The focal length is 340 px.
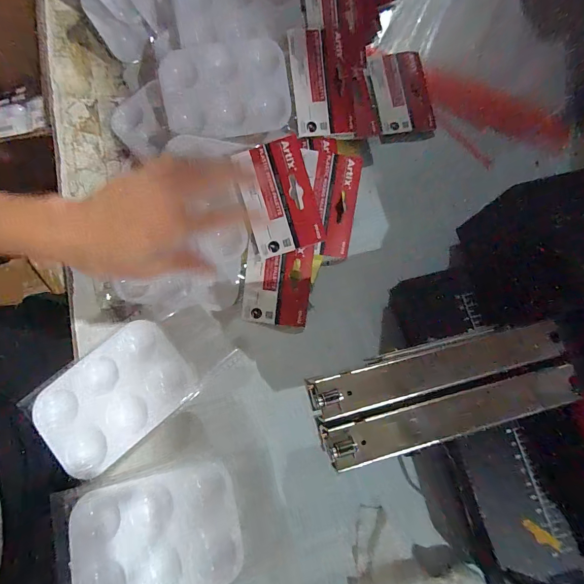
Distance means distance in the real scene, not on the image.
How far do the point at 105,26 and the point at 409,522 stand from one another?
1.938 ft

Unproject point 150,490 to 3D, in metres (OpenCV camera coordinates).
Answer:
(-0.110, 0.155, 0.262)

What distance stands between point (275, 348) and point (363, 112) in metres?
0.27

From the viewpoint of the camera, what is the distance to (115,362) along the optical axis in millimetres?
290

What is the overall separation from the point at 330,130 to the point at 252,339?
0.23 m

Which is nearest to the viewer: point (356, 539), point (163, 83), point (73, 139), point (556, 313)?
point (556, 313)

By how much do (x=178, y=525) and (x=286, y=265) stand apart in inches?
9.07

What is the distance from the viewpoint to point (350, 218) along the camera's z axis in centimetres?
34.9

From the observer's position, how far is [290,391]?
1.067 feet

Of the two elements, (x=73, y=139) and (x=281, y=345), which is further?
(x=73, y=139)

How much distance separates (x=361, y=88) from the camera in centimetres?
36.8

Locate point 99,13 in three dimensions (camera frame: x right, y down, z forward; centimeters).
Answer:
(-21.3, -30.7, 36.5)

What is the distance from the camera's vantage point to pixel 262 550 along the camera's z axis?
290mm

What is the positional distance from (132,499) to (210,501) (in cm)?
6.0

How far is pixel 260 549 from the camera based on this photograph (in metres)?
0.29

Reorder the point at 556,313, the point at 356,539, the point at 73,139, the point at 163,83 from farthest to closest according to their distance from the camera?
the point at 73,139, the point at 163,83, the point at 356,539, the point at 556,313

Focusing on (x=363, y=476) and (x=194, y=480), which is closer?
(x=194, y=480)

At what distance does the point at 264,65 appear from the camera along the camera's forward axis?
0.33 m

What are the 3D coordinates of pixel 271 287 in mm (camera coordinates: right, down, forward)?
(-20, -4, 331)

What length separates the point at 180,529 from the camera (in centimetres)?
25.8

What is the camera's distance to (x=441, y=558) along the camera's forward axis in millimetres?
285

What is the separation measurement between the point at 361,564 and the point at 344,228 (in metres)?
0.30
